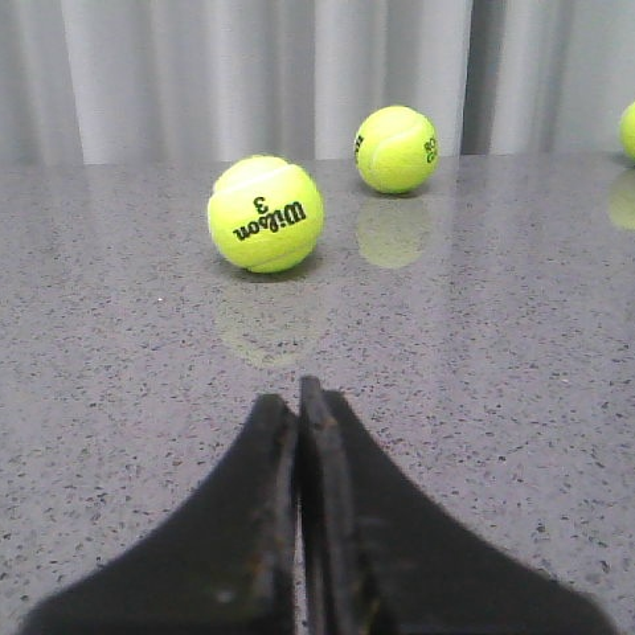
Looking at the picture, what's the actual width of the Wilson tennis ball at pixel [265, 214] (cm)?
6.7
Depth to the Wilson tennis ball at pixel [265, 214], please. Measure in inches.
14.2
